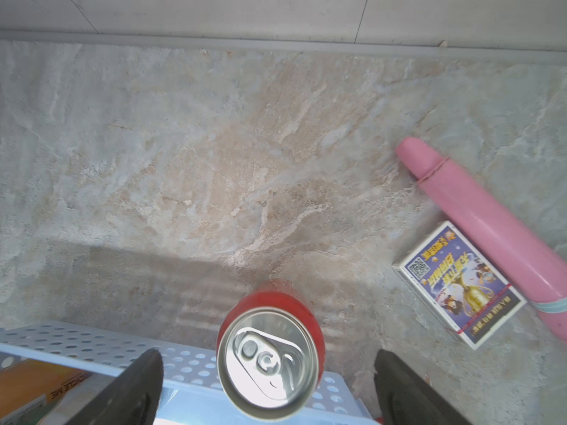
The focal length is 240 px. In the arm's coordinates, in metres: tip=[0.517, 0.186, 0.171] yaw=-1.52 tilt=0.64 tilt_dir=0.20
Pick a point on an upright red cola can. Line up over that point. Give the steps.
Upright red cola can: pixel (268, 364)
Where the gripper would land: (276, 336)
Gap right in the image: about -0.005 m
Gap up in the image: about -0.014 m
Image right, in the arm's axes = (cos(yaw), sin(yaw)) = (cos(-1.52), sin(-1.52)) = (0.051, -0.999)
Image up, in the arm's axes = (-sin(yaw), cos(yaw)) = (0.999, 0.051)
Move = gap right * image right + gap up * image up = -0.005 * (0.051, -0.999) + (-0.014) * (0.999, 0.051) = (-0.014, 0.004) m
Target = tip + move = (0.517, 0.186) + (-0.014, 0.004) = (0.503, 0.190) m
Distance to move = sqrt((-0.014)^2 + 0.004^2) = 0.015 m
Lined up to begin with (within 0.02 m)? 0.015 < 0.02, so yes
